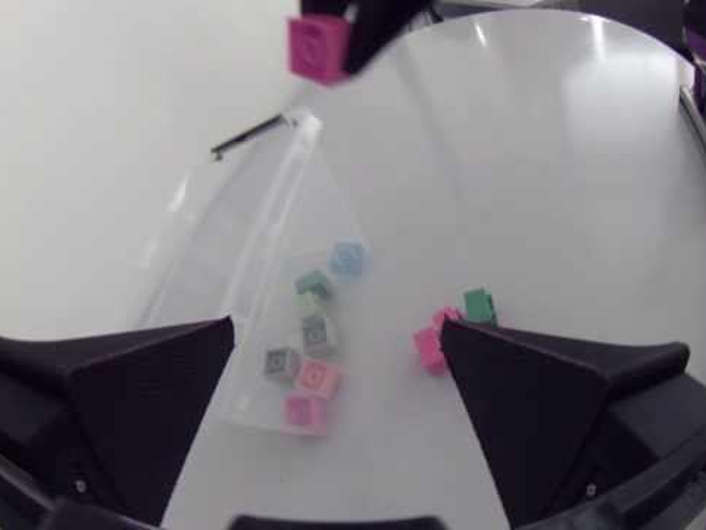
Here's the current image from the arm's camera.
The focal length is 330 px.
Is the distance from the camera to the surface at 539,368 greater than the distance to the surface at 253,289? (yes/no)
No
Compare the surface at 515,147 with the surface at 550,177: which one is closer to the camera? Tell me briefly.
The surface at 550,177.
Between the surface at 314,320 and the surface at 539,368, what's the distance? Tell me briefly.
The distance is about 29.9 cm.
Is the surface at 499,124 further back in the scene than the surface at 314,320? (yes/no)
Yes
the depth at the surface at 178,220? Tell me briefly.
64.3 cm or so.
Kindly provide the distance between the surface at 253,289 and the surface at 550,177. Tell me briefly.
About 33.6 cm, straight-line.
